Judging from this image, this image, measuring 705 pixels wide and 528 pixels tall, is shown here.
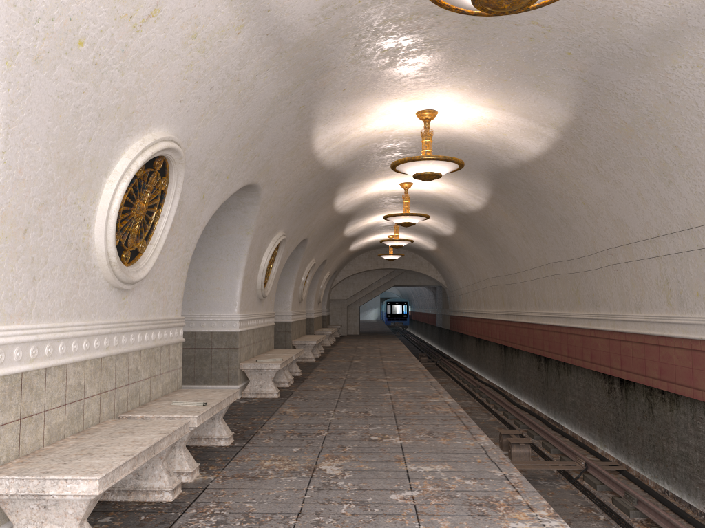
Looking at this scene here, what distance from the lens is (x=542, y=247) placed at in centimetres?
1180

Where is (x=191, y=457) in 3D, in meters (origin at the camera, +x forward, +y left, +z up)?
(4.80, 1.26, -1.52)

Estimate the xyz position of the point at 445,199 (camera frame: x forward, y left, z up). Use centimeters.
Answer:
(1429, -218, 152)

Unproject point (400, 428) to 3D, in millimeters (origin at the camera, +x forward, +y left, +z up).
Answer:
(6682, -524, -1805)

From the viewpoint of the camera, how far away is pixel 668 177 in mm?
6562

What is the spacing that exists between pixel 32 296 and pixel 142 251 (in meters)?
1.52

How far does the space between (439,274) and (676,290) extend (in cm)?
2019

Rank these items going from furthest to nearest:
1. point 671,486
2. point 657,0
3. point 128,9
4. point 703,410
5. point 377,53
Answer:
point 671,486 → point 703,410 → point 377,53 → point 657,0 → point 128,9

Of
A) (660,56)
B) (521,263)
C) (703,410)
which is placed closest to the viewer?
(660,56)

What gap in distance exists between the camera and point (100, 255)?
4198 millimetres

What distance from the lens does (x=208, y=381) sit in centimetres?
890

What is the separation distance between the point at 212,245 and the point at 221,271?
426mm

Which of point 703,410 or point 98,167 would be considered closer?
point 98,167

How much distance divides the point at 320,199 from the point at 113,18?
8214mm

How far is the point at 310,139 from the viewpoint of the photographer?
7890 millimetres

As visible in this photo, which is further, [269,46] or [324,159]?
[324,159]

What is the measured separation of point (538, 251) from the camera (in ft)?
40.0

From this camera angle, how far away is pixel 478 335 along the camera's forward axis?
20.6 meters

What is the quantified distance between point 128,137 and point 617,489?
22.6ft

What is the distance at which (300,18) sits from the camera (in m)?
4.86

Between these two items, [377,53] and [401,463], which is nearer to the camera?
[401,463]

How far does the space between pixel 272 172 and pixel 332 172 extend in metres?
2.52

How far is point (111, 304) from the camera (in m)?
4.54
